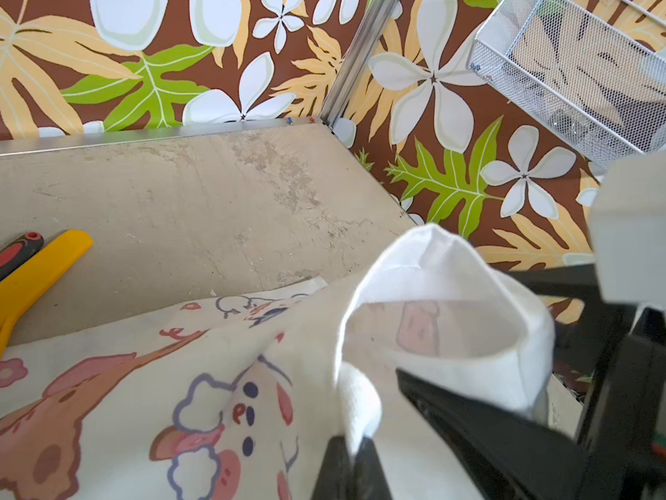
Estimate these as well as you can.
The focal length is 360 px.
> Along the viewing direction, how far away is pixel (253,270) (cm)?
44.1 centimetres
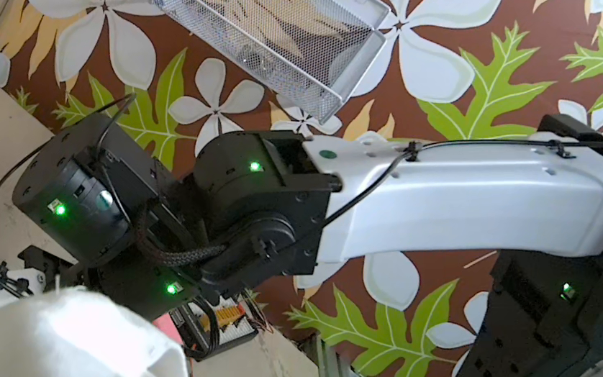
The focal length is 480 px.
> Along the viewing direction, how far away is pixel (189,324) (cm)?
58.7 centimetres
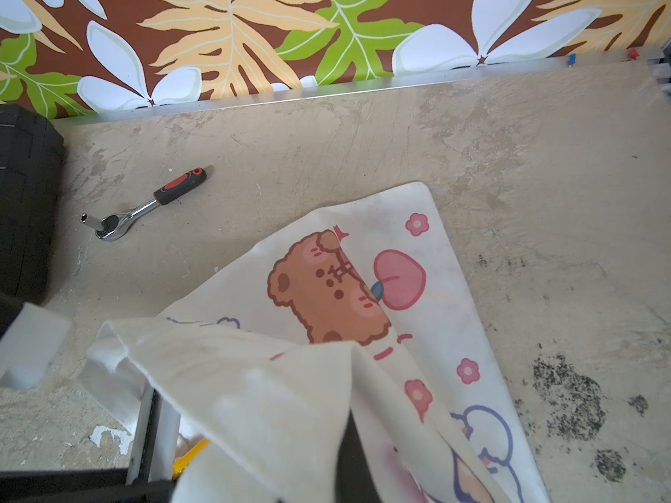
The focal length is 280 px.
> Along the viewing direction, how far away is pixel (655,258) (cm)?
25.8 centimetres
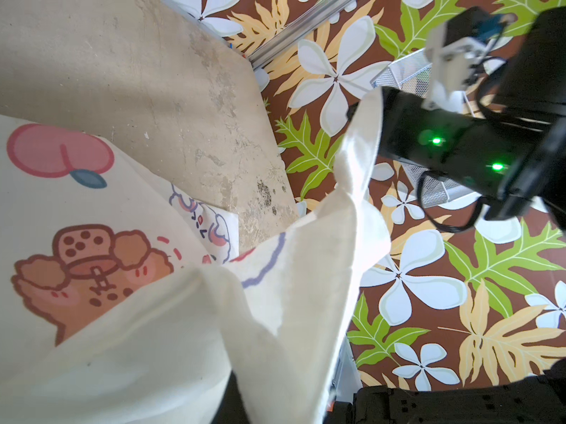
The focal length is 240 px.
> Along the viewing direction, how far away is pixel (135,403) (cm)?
7.8 centimetres
